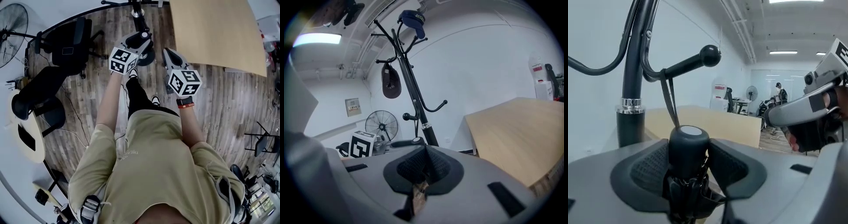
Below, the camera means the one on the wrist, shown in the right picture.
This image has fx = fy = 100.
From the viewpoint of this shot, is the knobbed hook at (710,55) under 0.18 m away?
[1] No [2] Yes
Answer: [2] Yes
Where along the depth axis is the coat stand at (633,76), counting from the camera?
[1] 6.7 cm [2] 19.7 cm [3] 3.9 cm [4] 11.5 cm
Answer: [4] 11.5 cm
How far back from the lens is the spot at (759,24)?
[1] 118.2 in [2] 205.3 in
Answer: [1] 118.2 in
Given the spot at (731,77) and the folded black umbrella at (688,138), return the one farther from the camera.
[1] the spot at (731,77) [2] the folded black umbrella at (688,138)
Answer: [1] the spot at (731,77)
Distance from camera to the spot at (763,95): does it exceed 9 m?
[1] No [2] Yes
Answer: [1] No
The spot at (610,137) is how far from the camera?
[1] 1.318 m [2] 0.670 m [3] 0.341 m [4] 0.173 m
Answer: [2] 0.670 m
